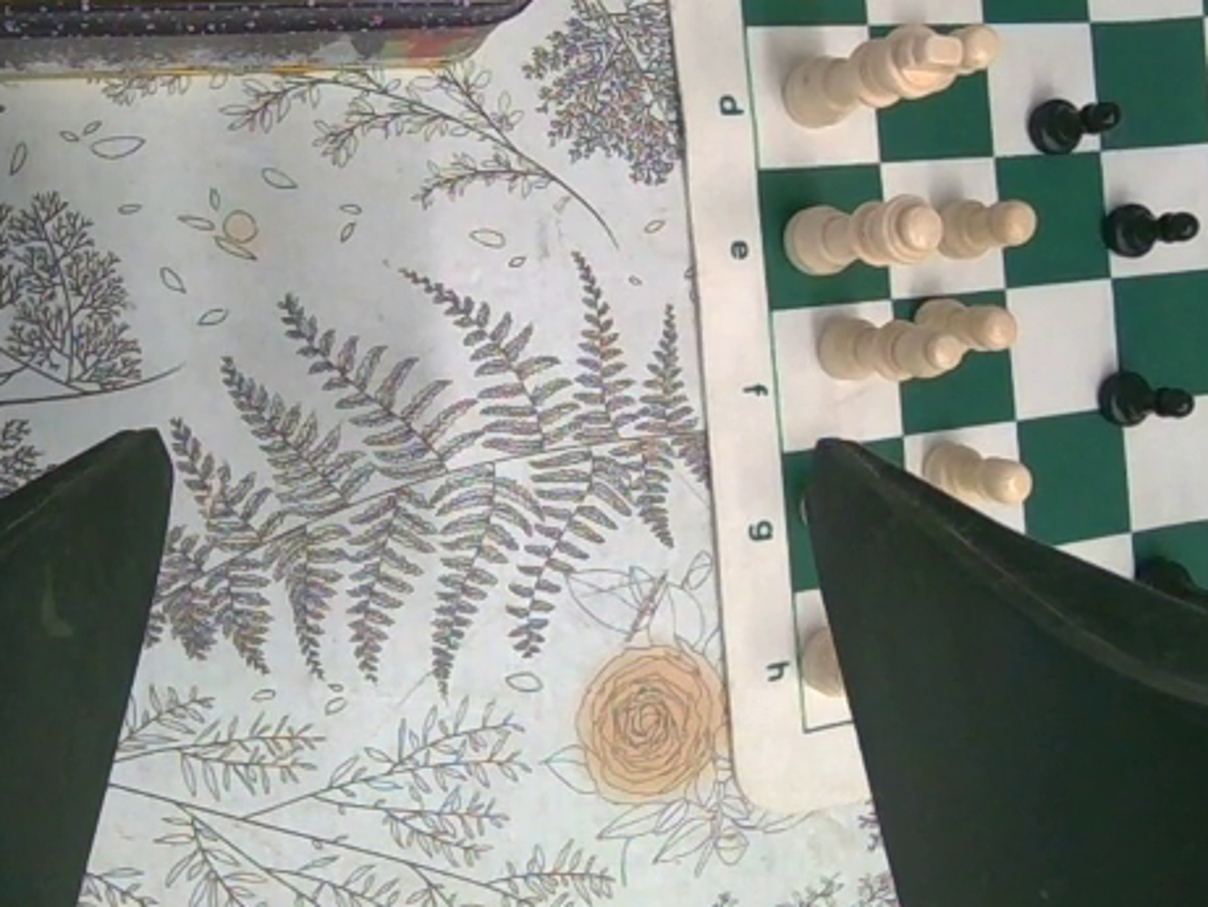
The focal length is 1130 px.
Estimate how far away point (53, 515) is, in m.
0.111
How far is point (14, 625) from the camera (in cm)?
10.1
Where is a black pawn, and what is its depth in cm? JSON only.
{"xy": [1062, 121], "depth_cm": 30.9}
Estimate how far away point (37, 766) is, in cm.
10.6
